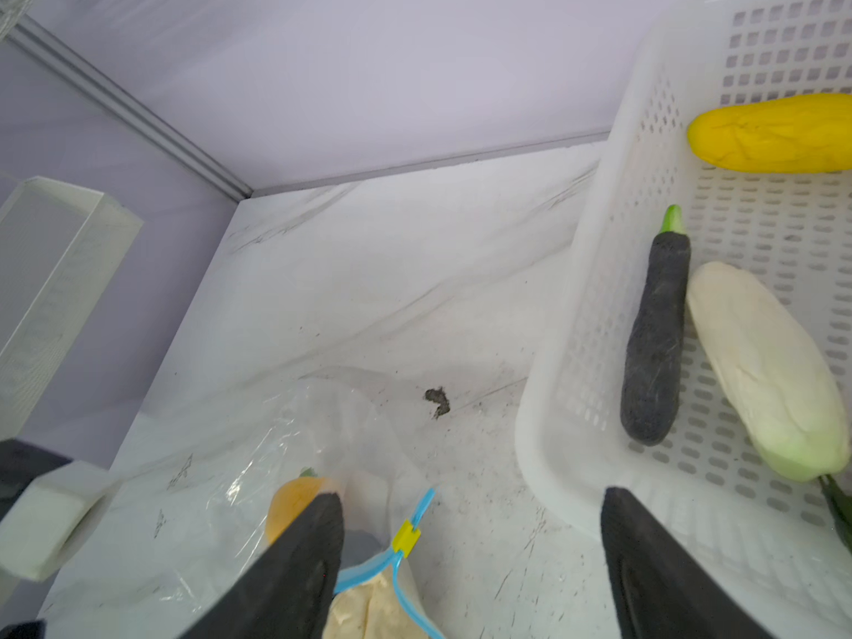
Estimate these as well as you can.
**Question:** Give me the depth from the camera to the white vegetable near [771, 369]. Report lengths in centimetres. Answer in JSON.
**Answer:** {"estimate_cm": 21.3}

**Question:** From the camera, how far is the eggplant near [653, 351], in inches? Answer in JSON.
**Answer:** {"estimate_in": 9.9}

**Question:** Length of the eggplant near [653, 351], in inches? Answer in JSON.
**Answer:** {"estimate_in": 6.4}

